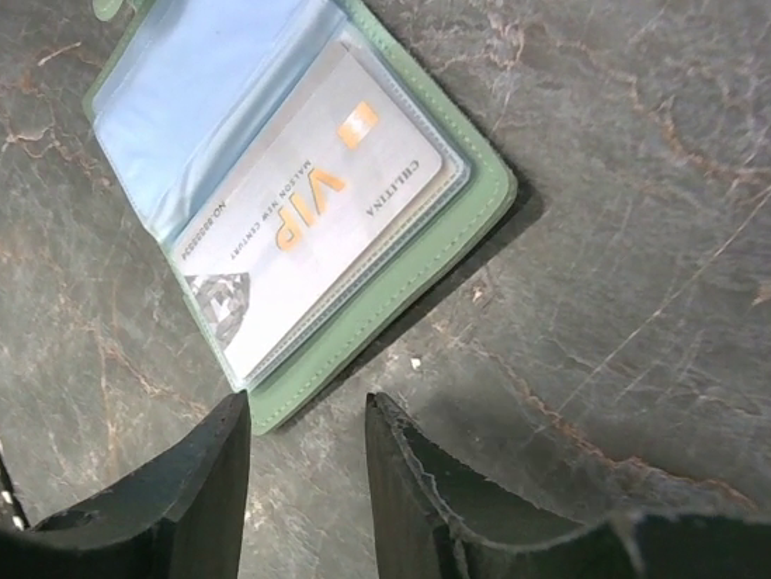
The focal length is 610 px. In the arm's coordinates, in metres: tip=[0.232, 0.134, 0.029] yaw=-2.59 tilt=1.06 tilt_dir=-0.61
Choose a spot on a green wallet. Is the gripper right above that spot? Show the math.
Green wallet: at (433, 250)
Going straight down, the gripper lands at: (359, 399)
Offset right in the image ≈ 0.028 m
Offset up in the image ≈ 0.037 m
Image right, in the arm's axes = (cos(yaw), sin(yaw)) = (cos(-2.59), sin(-2.59)) = (-0.852, -0.524)
Image up, in the arm's axes = (-sin(yaw), cos(yaw)) = (0.524, -0.852)
Move = offset right × image right + offset up × image up = 0.028 × (-0.852, -0.524) + 0.037 × (0.524, -0.852) = (-0.004, -0.046) m
Goal = tip + move = (0.232, 0.134) + (-0.004, -0.046) = (0.228, 0.088) m
Length of the move = √((-0.004)² + (-0.046)²) = 0.046 m
Lined up (within 0.02 m)? 0.046 ≥ 0.02, so no
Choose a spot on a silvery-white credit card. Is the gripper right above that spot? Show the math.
Silvery-white credit card: at (339, 165)
Going straight down, the gripper lands at: (359, 399)
Offset right in the image ≈ 0.001 m
Offset up in the image ≈ 0.063 m
Image right, in the arm's axes = (cos(yaw), sin(yaw)) = (cos(-2.59), sin(-2.59)) = (-0.852, -0.524)
Image up, in the arm's axes = (-sin(yaw), cos(yaw)) = (0.524, -0.852)
Move = offset right × image right + offset up × image up = 0.001 × (-0.852, -0.524) + 0.063 × (0.524, -0.852) = (0.032, -0.054) m
Goal = tip + move = (0.232, 0.134) + (0.032, -0.054) = (0.264, 0.080) m
Length of the move = √(0.032² + (-0.054)²) = 0.063 m
Lined up (within 0.02 m)? 0.063 ≥ 0.02, so no
